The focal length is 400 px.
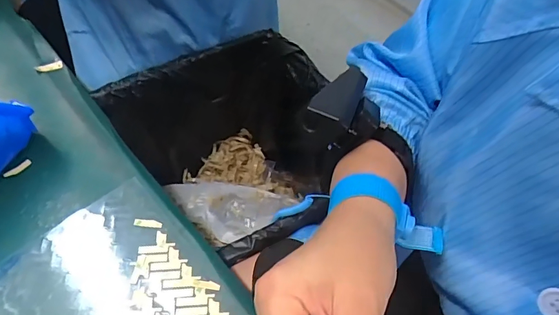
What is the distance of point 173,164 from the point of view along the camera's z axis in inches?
29.35

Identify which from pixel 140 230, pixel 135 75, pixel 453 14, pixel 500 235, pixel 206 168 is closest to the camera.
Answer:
pixel 500 235

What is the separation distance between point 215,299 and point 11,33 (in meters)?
0.349

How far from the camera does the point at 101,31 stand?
0.596 meters

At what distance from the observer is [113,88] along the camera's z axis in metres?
0.575

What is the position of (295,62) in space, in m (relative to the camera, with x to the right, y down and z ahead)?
(0.024, -0.146, 0.615)

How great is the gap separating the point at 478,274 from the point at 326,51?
5.303 feet

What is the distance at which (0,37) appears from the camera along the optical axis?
16.32 inches

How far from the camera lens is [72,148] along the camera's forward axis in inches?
13.74

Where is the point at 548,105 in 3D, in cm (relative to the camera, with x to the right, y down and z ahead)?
(13.8, -2.7, 20.5)

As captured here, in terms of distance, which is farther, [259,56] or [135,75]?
[259,56]

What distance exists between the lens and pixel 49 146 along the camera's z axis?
351 mm

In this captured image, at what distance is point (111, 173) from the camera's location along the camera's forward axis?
336mm

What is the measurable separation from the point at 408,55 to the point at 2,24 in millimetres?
409

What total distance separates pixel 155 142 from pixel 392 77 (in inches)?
18.86

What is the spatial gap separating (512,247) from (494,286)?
2.7 centimetres

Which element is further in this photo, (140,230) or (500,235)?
(140,230)

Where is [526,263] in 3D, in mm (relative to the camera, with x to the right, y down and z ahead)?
(146, 63, 237)

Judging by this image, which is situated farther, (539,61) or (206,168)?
(206,168)

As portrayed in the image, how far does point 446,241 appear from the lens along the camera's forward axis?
10.43 inches

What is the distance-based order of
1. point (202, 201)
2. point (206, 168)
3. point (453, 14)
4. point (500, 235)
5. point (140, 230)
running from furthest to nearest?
1. point (206, 168)
2. point (202, 201)
3. point (140, 230)
4. point (453, 14)
5. point (500, 235)

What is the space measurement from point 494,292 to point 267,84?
0.478 meters

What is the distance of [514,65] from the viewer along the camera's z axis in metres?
0.222
